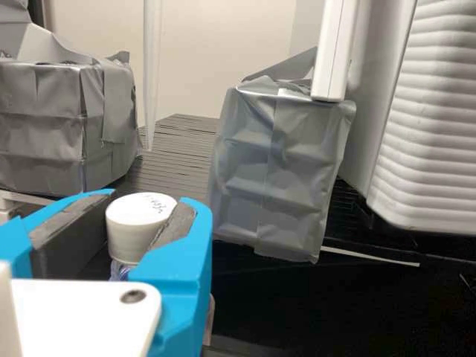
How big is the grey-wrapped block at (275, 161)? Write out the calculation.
Actual span ≈ 16.0 cm
Edge pixels: (254, 247), (303, 53)
Apparent span = √((303 − 254)² + (247 − 53)²) = 200 px
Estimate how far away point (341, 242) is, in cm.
26.7
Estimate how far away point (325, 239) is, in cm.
26.9
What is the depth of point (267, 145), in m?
0.219
